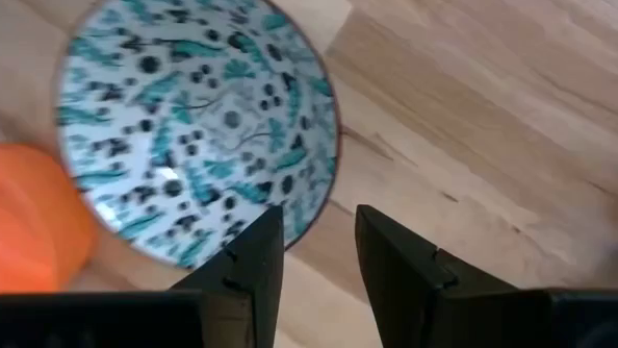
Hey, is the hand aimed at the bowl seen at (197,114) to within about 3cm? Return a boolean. False
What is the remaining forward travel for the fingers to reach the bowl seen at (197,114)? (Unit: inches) About 3.2in.
